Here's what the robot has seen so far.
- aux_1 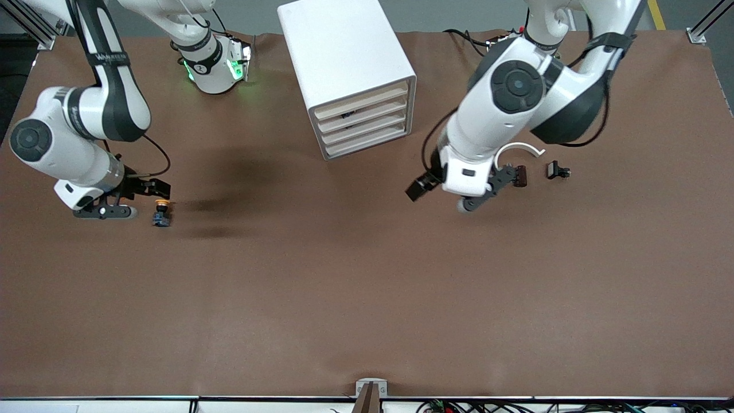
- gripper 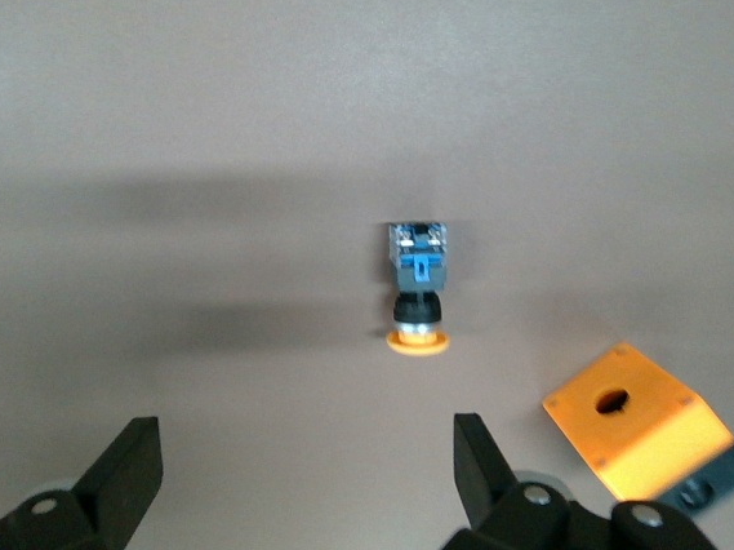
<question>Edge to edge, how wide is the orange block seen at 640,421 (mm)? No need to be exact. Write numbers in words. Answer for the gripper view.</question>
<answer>Seventy-one millimetres.</answer>
